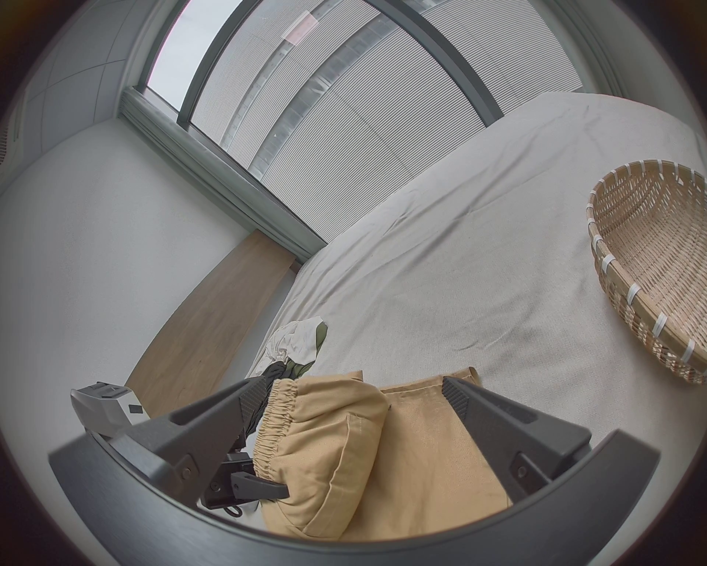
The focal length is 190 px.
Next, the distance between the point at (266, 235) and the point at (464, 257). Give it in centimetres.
142.3
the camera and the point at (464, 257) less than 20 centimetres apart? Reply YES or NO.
NO
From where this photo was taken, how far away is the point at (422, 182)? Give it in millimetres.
772
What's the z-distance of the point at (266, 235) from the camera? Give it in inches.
54.8
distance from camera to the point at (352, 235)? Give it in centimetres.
102.2
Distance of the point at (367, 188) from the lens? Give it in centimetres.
114.2
